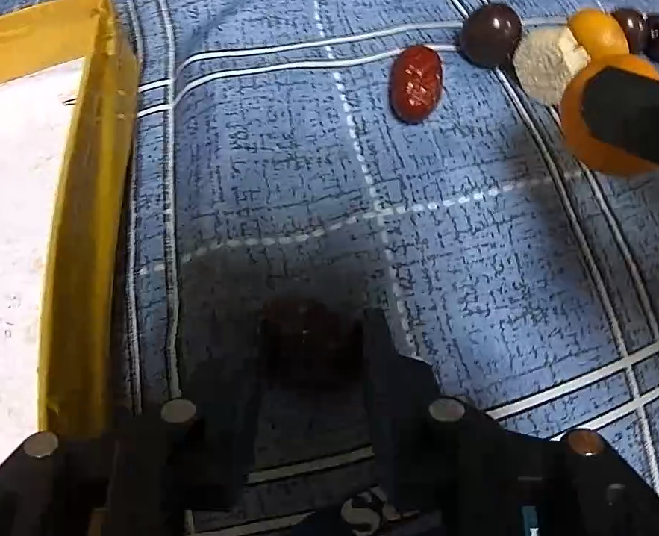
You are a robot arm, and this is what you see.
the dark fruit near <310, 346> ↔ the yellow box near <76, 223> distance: 7.2cm
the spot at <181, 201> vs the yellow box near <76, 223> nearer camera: the yellow box near <76, 223>
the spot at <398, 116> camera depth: 16.3cm
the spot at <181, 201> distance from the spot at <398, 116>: 8.5cm
